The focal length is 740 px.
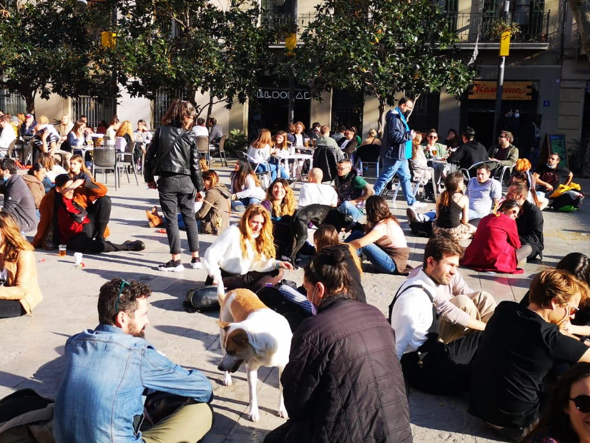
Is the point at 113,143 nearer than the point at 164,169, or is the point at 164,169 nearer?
the point at 164,169

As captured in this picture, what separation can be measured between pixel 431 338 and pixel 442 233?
32.3 inches

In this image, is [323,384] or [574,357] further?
[574,357]

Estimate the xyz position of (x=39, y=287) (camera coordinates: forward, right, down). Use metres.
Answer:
(7.42, -2.63, 0.68)

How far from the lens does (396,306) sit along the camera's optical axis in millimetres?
5328

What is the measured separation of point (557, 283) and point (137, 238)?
699 cm

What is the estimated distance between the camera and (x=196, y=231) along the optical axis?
346 inches

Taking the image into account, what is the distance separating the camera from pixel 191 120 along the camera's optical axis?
828cm

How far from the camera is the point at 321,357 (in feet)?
11.6

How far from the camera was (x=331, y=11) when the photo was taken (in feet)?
78.1

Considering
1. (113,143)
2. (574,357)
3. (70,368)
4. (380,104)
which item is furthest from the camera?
(380,104)

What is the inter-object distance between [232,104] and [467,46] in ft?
26.6

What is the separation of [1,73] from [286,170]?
1215 centimetres

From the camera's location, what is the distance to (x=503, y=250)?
884 cm

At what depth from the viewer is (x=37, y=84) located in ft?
76.2

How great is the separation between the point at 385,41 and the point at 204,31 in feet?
17.5

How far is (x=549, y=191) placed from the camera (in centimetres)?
1421

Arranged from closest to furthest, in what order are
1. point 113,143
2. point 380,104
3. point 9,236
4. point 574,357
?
1. point 574,357
2. point 9,236
3. point 113,143
4. point 380,104

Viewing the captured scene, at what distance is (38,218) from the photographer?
32.8 feet

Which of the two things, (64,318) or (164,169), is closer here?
(64,318)

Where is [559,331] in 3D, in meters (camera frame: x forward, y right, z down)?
(4.50, 1.54, 0.64)

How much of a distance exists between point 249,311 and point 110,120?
2380 centimetres

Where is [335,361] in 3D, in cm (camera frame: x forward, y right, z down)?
(352, 19, 66)
